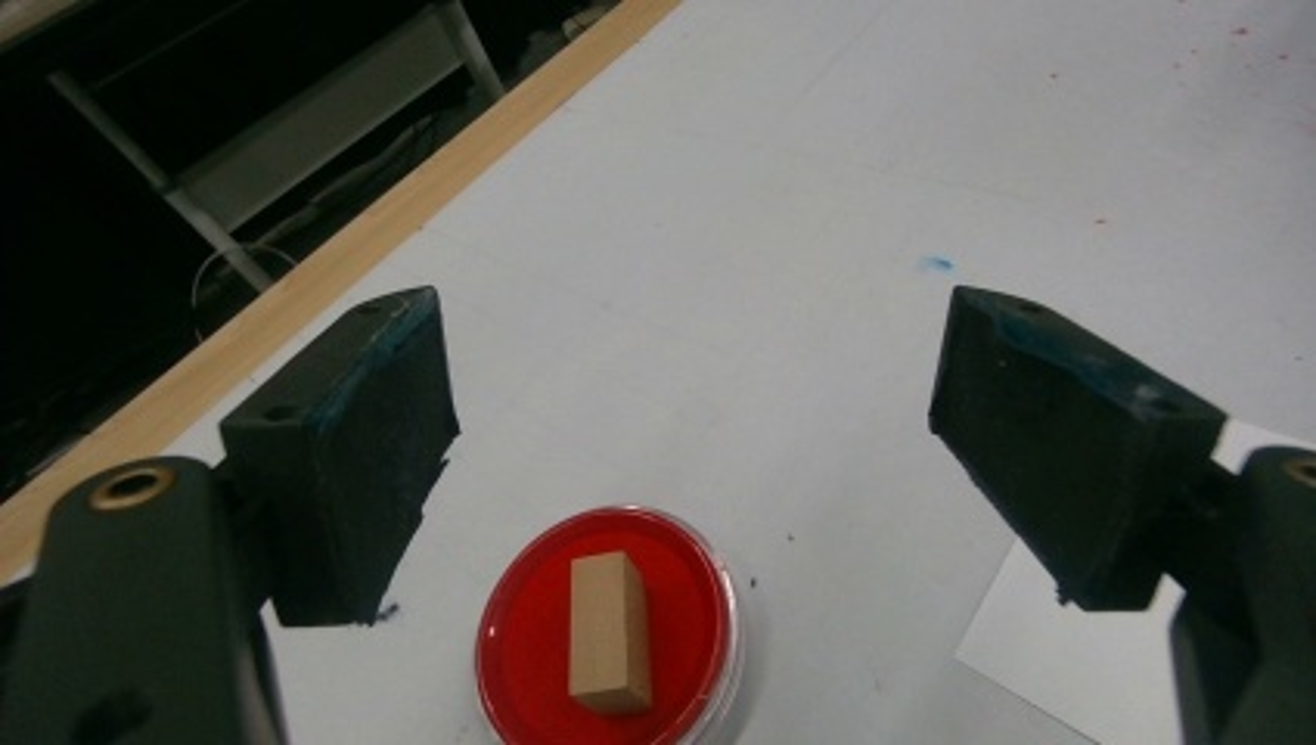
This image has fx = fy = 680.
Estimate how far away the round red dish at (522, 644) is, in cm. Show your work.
Physical size ≈ 7.6 cm
Edge pixels: (482, 625), (734, 625)
Size in the image = 734 - 482 = 252 px
Distance = focal length · physical size / size in the image = 680 · 7.6 / 252 = 20.5 cm
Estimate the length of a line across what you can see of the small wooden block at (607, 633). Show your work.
Physical size ≈ 2.0 cm
Edge pixels: (572, 633), (647, 633)
Size in the image = 647 - 572 = 75 px
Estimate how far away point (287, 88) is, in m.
1.47
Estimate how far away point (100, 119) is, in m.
1.22
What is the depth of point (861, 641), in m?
0.18
